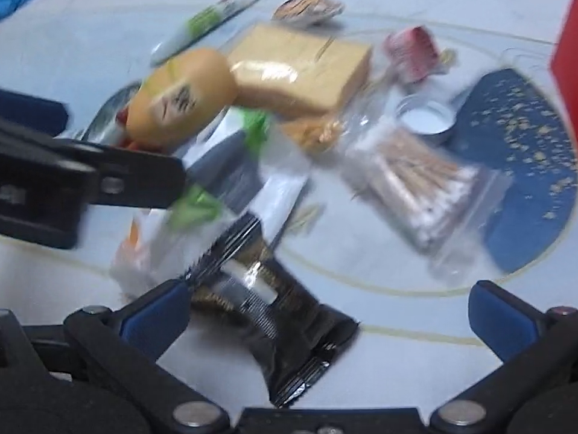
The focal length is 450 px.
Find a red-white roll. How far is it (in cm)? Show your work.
Position in the image: (411, 51)
Edges: (401, 30), (426, 79)
Size in pixels = sqrt((426 - 401)**2 + (79 - 30)**2) = 55 px
Physical size ~ 3.9 cm
Depth = focal length * physical size / size in pixels = 450 * 3.9 / 55 = 31.9 cm
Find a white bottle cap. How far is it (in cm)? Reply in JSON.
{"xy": [426, 118], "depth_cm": 30.6}
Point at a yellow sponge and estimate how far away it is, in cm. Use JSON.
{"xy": [302, 69], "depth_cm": 31.1}
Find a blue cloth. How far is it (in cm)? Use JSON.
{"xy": [6, 0], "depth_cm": 45.4}
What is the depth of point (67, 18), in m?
0.44
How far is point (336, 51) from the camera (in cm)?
32.2
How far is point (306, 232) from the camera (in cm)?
25.4
